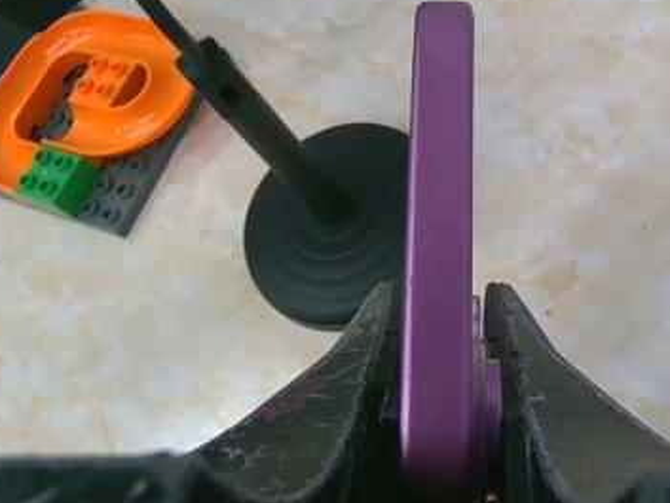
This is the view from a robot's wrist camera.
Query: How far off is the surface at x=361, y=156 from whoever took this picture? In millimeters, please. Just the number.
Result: 436
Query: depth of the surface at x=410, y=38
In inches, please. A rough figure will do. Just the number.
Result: 19
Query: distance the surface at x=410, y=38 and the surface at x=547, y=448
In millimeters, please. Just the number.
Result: 420
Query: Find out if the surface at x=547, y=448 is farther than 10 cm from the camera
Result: no
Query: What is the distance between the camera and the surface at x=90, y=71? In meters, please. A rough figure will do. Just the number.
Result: 0.52
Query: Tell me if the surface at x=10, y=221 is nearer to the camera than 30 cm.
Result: no
